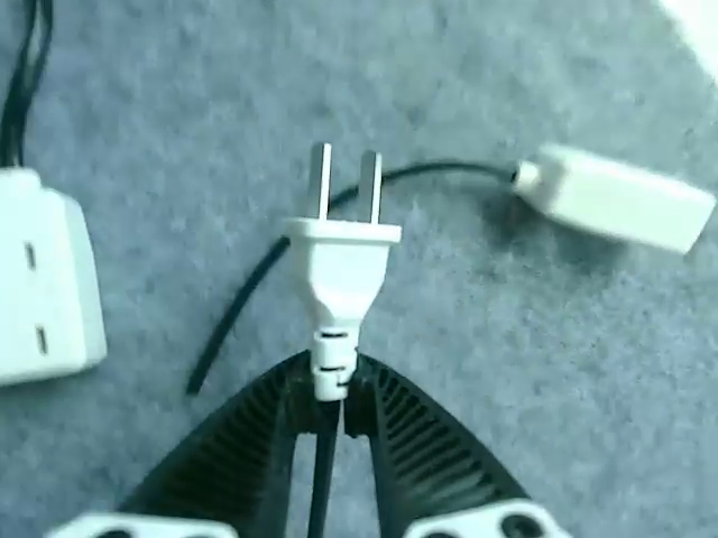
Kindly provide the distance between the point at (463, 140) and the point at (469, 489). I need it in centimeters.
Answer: 12
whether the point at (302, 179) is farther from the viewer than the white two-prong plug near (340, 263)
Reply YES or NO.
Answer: YES
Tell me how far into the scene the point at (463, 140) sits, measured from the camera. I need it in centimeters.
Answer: 17
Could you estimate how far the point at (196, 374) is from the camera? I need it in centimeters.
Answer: 15
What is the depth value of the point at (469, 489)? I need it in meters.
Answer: 0.08
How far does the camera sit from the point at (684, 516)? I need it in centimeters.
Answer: 18
